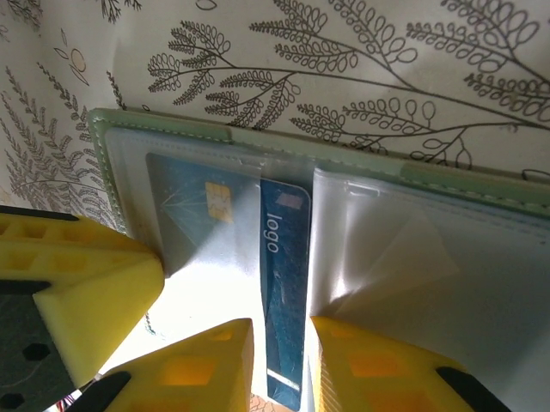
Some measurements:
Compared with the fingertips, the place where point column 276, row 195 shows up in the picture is higher.
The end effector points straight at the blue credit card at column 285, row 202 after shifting 0.001 m right and 0.038 m up.
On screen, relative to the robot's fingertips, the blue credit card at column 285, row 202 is higher.
